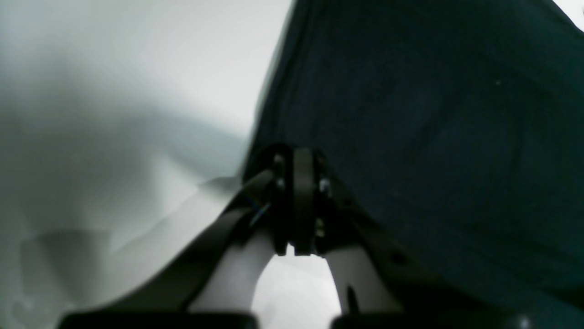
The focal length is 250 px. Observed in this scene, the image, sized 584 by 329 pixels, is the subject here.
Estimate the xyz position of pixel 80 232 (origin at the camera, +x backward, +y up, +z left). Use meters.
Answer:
(-0.157, -0.042, 0.138)

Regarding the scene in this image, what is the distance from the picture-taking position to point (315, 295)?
180 mm

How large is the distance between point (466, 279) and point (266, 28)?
274 mm

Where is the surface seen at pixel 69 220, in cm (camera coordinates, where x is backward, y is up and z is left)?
(-15.6, -3.4, 14.5)

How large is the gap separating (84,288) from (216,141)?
123mm

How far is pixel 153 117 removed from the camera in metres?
0.173

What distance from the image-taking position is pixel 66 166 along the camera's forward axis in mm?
160

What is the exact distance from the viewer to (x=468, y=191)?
22.8cm

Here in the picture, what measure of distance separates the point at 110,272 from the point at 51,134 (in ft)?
0.323

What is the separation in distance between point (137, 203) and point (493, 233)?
0.984 feet

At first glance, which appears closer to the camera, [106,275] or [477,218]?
[106,275]

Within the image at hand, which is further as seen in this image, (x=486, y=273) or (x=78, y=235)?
(x=486, y=273)

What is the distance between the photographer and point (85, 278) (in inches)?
6.05

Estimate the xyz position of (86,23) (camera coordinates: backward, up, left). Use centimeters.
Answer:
(-17.3, 10.2, 15.0)

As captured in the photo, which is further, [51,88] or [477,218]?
[477,218]

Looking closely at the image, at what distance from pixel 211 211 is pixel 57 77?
0.138 m

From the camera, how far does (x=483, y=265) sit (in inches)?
8.80

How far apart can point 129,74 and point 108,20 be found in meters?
0.044

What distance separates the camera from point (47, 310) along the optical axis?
0.483ft

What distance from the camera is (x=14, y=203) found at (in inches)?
5.98

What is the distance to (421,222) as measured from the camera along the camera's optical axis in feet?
0.705
